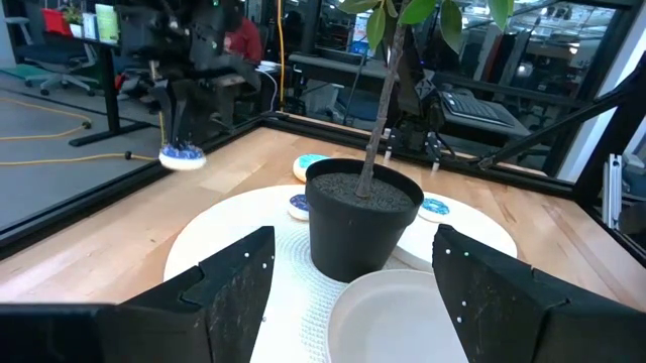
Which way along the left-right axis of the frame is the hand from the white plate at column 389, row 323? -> Left.
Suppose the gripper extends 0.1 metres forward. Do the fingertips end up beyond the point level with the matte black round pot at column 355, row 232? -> No.
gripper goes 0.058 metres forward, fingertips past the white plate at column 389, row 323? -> No.
